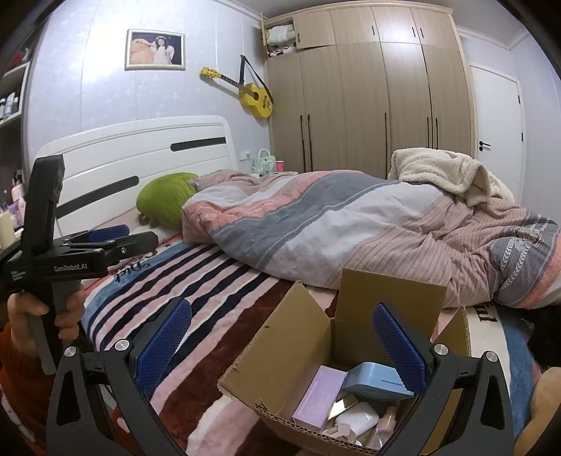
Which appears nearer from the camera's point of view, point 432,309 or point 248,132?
point 432,309

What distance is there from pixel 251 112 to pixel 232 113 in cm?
28.4

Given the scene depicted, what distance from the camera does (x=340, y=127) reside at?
1.819m

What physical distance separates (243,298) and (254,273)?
0.369 feet

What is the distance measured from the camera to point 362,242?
1.454ft

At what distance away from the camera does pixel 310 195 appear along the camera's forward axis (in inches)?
26.49

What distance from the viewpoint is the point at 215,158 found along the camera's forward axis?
148.5 centimetres

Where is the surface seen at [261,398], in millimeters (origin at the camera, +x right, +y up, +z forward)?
(-17, -143, 156)

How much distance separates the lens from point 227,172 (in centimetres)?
100.8

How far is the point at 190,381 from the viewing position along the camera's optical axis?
0.924 ft

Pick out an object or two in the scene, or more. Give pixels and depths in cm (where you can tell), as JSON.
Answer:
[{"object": "blue tape dispenser", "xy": [375, 384], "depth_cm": 17.3}, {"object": "striped blanket", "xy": [210, 298], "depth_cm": 48.0}, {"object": "white bottle", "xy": [354, 421]}, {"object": "open cardboard box", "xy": [284, 354], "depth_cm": 19.3}, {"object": "lilac box", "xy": [317, 396], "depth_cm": 20.8}]

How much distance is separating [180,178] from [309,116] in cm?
162.1

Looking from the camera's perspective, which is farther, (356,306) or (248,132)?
(248,132)

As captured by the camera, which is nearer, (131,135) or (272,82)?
(131,135)

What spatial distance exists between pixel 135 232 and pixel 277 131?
6.289 ft

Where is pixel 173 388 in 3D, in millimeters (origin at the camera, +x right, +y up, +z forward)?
(-178, -251, 266)

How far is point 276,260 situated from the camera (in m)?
0.528

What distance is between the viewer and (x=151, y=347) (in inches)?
2.68
